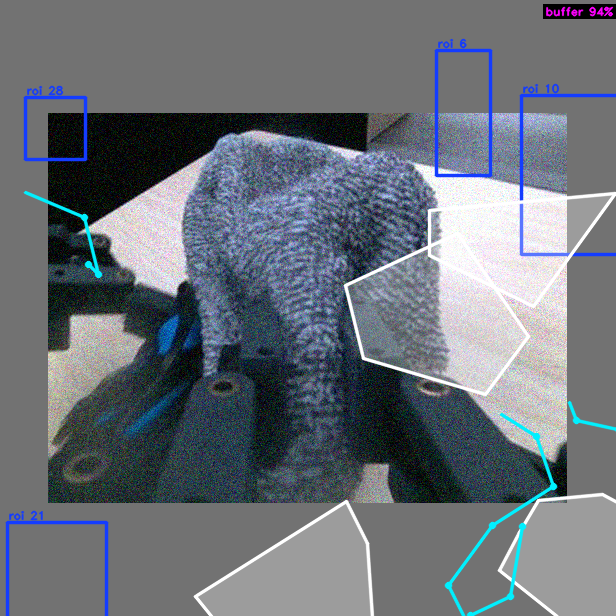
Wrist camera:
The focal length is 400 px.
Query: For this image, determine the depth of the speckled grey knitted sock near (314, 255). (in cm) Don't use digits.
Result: Ten centimetres
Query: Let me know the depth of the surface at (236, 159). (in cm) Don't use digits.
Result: Fifteen centimetres
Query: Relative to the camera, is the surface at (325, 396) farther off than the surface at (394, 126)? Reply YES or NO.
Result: NO
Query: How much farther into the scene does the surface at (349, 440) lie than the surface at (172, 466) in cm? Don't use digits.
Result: Four centimetres
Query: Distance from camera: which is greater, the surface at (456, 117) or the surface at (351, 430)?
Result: The surface at (456, 117)
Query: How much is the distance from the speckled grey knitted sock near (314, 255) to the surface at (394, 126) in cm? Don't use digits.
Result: Two hundred centimetres
